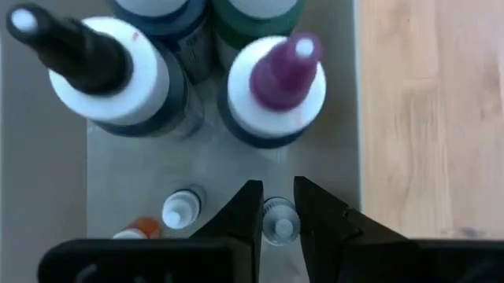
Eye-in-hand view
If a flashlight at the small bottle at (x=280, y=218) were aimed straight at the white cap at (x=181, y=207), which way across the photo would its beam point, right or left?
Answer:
left
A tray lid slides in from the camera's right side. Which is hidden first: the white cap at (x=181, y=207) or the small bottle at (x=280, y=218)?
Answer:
the small bottle
